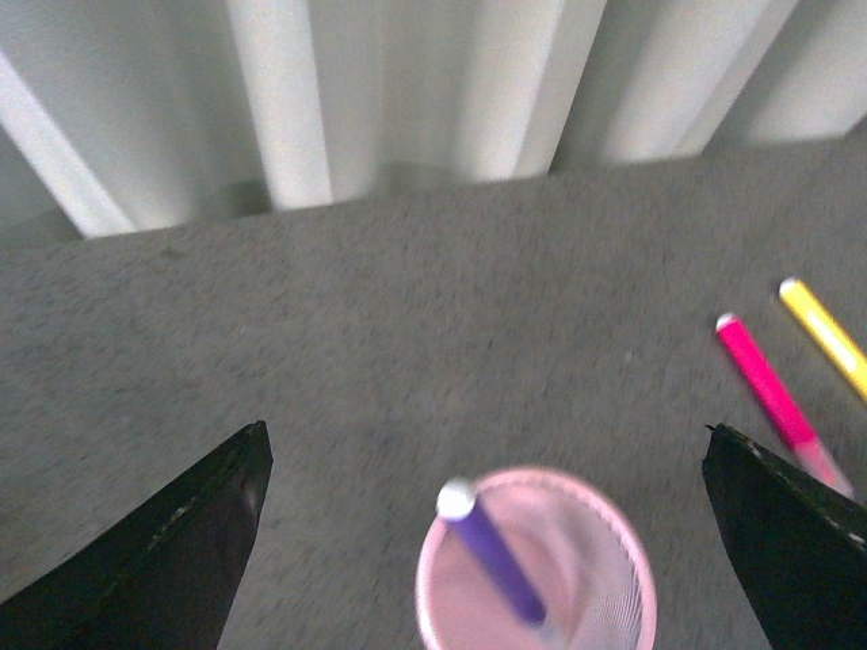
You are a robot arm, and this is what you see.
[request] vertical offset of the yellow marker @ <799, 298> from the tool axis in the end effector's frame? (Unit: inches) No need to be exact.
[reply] The up/down move of the end effector in its own frame that lines it up with the yellow marker @ <799, 298> is 5 inches down.
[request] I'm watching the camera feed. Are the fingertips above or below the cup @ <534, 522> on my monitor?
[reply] The fingertips appear above the cup @ <534, 522> in the image.
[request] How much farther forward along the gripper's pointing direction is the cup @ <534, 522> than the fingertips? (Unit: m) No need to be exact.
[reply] 0.08 metres in the pointing direction.
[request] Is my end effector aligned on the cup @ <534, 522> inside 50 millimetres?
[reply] No.
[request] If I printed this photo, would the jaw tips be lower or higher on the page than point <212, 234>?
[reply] The jaw tips are lower in the photo.
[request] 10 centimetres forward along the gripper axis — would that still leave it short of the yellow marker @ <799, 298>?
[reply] Yes.
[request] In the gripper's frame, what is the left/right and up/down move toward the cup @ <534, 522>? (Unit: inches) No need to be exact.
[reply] Aligning the claw with the cup @ <534, 522> in the gripper's own frame takes 1 inch right and 5 inches down.
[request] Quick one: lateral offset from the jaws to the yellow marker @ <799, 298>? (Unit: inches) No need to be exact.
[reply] Roughly 11 inches right for the yellow marker @ <799, 298>.
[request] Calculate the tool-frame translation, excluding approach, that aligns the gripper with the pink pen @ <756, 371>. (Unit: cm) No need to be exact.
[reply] In the gripper frame, pointing the fingers straight at the pink pen @ <756, 371> calls for a shift of 22 centimetres right and 14 centimetres down.
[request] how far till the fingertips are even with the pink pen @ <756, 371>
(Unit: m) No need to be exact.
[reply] 0.23 metres forward.
